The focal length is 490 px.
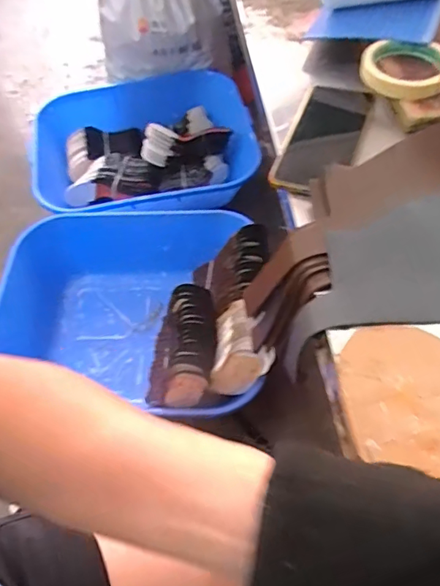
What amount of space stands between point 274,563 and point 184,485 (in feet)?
0.174

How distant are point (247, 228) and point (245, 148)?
0.408 metres

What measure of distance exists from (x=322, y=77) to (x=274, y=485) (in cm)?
54.7

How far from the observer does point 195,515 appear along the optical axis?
0.210 m

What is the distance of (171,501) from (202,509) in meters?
0.016

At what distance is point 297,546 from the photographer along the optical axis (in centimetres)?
17.8

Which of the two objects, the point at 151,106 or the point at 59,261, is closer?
the point at 59,261

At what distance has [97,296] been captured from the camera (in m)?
1.305

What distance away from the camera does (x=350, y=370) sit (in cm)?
36.4

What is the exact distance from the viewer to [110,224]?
1234 millimetres

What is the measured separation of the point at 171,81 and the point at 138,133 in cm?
19.5

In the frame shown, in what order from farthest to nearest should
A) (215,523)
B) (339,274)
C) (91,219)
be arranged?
(91,219)
(339,274)
(215,523)

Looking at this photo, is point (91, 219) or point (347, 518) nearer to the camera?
point (347, 518)

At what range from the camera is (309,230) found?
0.433m

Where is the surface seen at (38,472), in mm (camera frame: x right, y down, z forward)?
(-95, 94, 256)

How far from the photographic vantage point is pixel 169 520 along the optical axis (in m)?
0.216

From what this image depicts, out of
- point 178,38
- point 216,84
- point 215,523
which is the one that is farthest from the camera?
point 216,84

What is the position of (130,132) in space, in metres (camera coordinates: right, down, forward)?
(-0.283, -0.507, 1.552)

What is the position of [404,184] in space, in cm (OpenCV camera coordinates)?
(18.3, -10.7, 48.0)

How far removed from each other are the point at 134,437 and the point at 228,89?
1.520 meters

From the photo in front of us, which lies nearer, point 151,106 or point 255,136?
point 255,136

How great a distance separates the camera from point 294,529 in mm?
179

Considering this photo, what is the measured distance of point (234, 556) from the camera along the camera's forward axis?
0.652 ft
